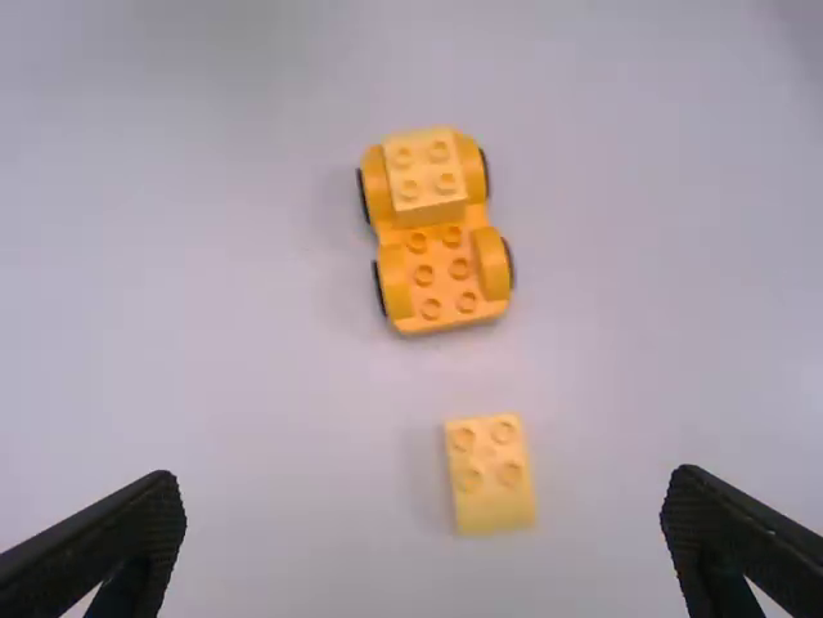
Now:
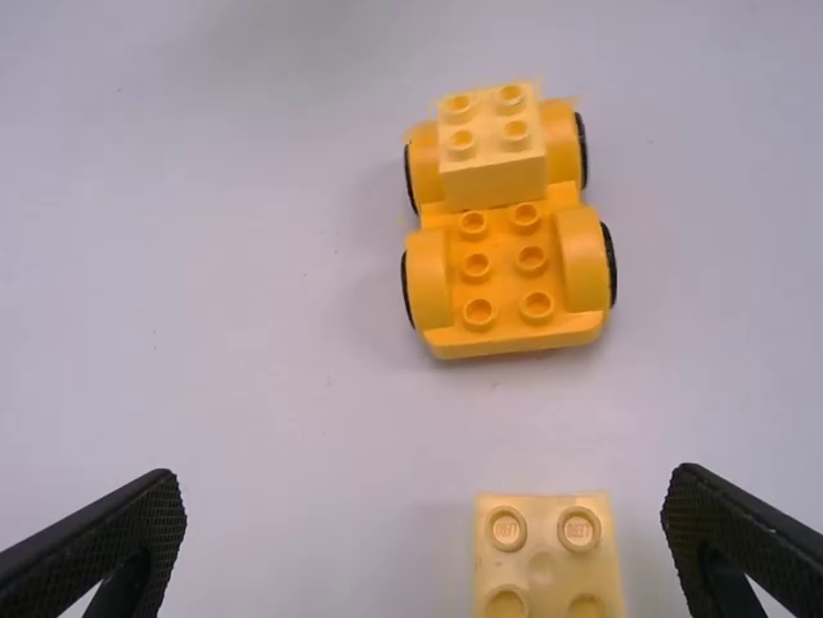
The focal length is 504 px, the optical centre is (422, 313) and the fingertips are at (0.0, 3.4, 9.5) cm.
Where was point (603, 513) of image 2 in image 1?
[517, 422]
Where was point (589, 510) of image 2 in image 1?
[509, 421]
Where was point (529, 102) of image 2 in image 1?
[452, 153]
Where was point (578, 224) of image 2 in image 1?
[490, 245]
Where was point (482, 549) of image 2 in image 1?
[451, 451]
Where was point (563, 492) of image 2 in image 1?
[494, 413]
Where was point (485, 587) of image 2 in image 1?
[455, 471]
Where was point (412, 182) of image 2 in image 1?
[368, 203]
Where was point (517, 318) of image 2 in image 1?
[456, 309]
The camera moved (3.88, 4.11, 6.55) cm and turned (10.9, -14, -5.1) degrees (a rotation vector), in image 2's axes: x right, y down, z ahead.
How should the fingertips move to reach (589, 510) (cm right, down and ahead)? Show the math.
Same point in image 1: (509, 421)
Lens distortion: small
With the camera's turn undone = (509, 421) rotated by (-10.9, 14, 5.1) degrees = (639, 555)
Shift in x = 639 - 589 = 50 px
Pixels from centre = 639 - 422 = 217 px
Depth = (focal length × move right - pixels from centre × move ahead) / shift = (504 × 3.88 - 217 × 6.55) / 50 = (1955.52 - 1421.35) / 50 = 534.17 / 50 = 10.7 cm
Right of the camera = (x - centre x) × depth / focal length = (589 - 422) × 10.7 / 504 = 3.5 cm
Down from the camera = (y - centre y) × depth / focal length = (510 - 313) × 10.7 / 504 = 4.2 cm
From the fingertips = (right, down, depth) - fingertips = (3.5, 4.2, 10.7) - (0.0, 3.4, 9.5) = (3.5, 0.8, 1.2) cm
Would closing now pinch that exact spot? maybe
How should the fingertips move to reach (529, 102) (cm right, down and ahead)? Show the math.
Same point in image 1: (452, 153)
Lens distortion: small
With the camera's turn undone = (452, 153) rotated by (-10.9, 14, 5.1) degrees = (587, 258)
Shift in y = 258 - 102 = 156 px
Pixels from centre = 258 - 313 = -55 px
Depth = (focal length × move down - pixels from centre × move ahead) / shift = (504 × 4.11 - (-55) × 6.55) / 156 = (2071.44 - (-360.25)) / 156 = 2431.69 / 156 = 15.6 cm
Right of the camera = (x - centre x) × depth / focal length = (529 - 422) × 15.6 / 504 = 3.3 cm
Down from the camera = (y - centre y) × depth / focal length = (102 - 313) × 15.6 / 504 = -6.5 cm
From the fingertips = (right, down, depth) - fingertips = (3.3, -6.5, 15.6) - (0.0, 3.4, 9.5) = (3.3, -9.9, 6.1) cm
Would closing now pinch that exact spot? no
